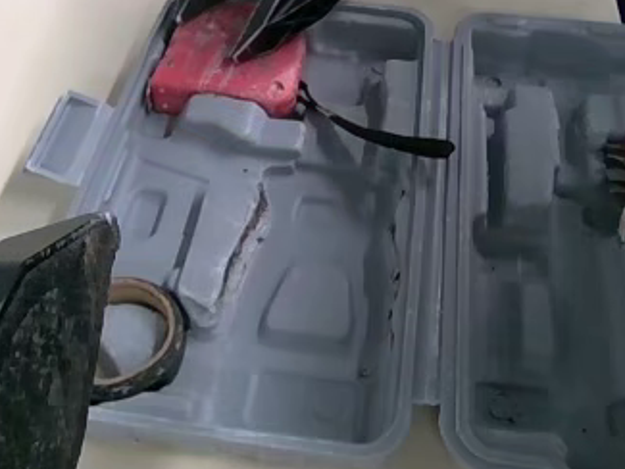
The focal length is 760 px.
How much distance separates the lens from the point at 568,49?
307mm

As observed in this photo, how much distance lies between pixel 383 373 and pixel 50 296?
0.157 meters

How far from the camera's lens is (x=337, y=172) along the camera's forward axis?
0.266 meters

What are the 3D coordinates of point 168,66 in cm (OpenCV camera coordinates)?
(-5.6, -6.6, 29.1)

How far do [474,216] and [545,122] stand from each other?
5.5 cm

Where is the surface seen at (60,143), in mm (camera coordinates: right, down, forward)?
(-94, -34, 278)

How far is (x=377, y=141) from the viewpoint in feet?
0.878

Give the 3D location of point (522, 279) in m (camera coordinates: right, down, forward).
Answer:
(0.066, 0.014, 0.241)

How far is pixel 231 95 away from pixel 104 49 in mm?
80

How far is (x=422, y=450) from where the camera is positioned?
0.218 m

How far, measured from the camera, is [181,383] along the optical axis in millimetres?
226

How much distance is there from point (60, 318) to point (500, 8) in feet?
1.006

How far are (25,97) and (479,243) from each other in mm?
196

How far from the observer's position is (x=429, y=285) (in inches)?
9.07

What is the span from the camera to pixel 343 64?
0.302 m

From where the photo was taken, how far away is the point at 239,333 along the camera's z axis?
230mm

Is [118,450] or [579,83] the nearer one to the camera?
[118,450]

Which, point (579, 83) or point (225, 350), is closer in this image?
point (225, 350)

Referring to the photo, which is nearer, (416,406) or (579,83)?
(416,406)

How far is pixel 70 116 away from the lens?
28.3 cm

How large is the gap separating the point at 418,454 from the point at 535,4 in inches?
8.81
